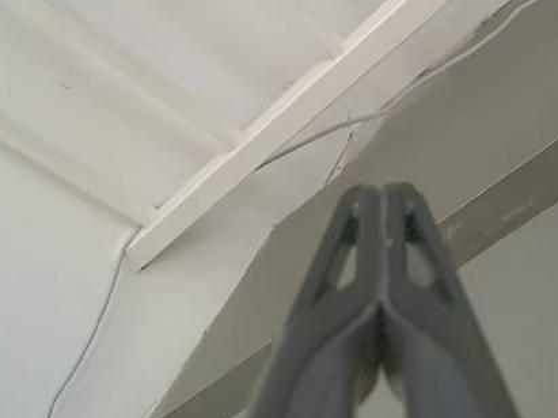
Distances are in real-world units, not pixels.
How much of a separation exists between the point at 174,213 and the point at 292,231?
202 mm

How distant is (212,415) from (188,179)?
35.5cm

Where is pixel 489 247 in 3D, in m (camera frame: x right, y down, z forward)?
(0.252, 0.047, 0.773)

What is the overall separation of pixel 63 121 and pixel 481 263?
603mm

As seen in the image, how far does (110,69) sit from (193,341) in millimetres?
436

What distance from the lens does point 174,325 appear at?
3.506 feet

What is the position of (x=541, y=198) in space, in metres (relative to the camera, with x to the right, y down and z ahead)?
(0.297, -0.010, 0.722)

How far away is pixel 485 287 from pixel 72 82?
2.063 feet

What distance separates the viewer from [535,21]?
825 mm

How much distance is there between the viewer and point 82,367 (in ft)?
3.315

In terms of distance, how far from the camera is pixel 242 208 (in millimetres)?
1092

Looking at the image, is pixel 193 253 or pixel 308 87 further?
pixel 193 253

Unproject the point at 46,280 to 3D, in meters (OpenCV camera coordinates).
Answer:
(-0.319, 0.098, 0.977)

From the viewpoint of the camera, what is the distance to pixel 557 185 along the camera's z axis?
70.8cm

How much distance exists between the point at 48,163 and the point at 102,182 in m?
0.074

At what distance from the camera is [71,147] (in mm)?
952

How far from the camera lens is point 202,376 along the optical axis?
3.324 feet

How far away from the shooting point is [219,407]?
40.06 inches

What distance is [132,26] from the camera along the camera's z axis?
1015 millimetres
